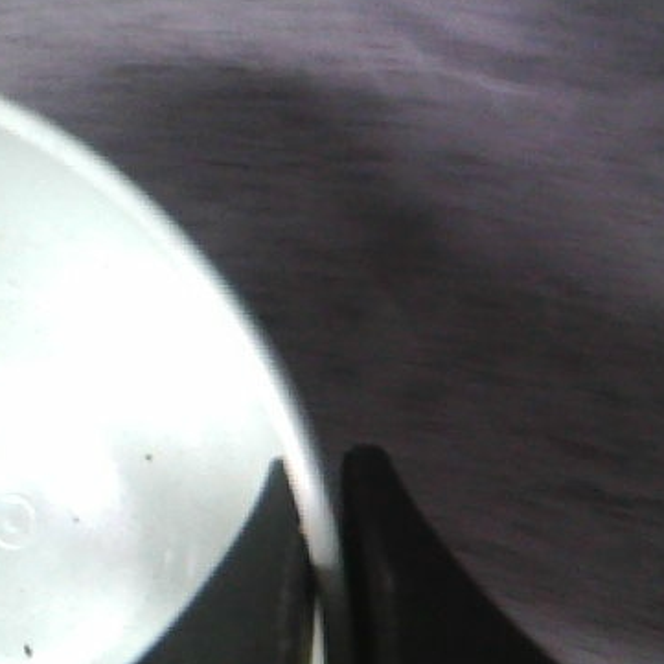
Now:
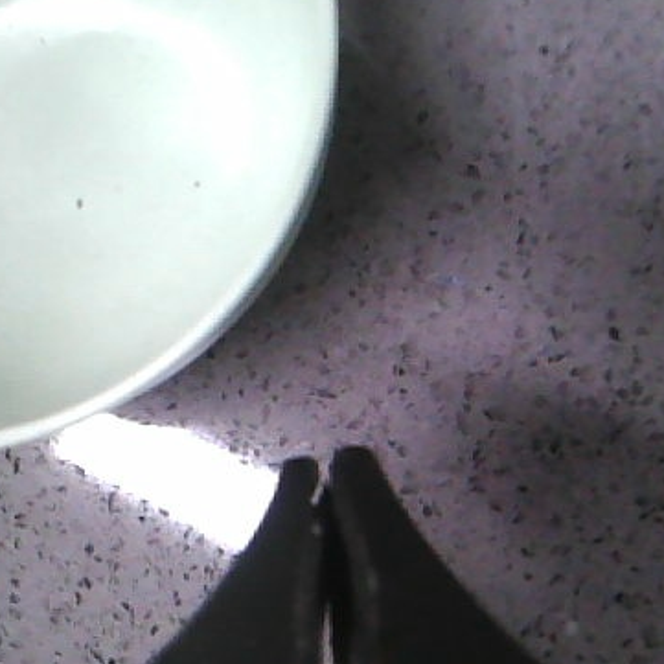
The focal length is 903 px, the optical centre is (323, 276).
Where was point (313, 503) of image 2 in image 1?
on the gripper
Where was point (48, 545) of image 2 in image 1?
out of view
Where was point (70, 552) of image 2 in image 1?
out of view
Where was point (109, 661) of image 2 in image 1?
out of view
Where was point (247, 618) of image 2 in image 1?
on the gripper
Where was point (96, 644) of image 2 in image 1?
out of view
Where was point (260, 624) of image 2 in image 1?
on the gripper
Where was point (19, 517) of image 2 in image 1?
out of view
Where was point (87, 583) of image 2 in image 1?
out of view
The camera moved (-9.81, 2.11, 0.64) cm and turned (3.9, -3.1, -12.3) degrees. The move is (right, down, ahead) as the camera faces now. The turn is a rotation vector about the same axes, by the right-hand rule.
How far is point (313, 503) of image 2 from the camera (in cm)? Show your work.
Match in image 1: it moves with the camera, so can't triangulate
Depth ≈ 9.8 cm
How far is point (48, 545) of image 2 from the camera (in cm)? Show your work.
Match in image 1: out of view, so can't triangulate
Depth ≈ 19.8 cm
